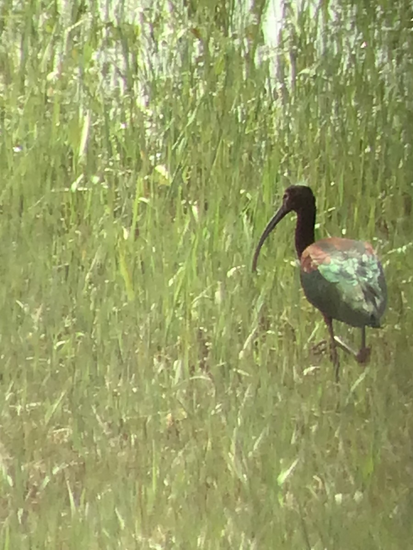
Query: What is the distance between the camera and the surface at (x=237, y=200)? Use m. Digits only.
Result: 1.80
Query: Tell me if the bird is beyond 3.6 meters from the camera. (yes/no)
Result: no
Query: Say whether the surface at (x=20, y=349) is located less than 0.9 meters from the camera that shot this. (yes/no)
Result: no
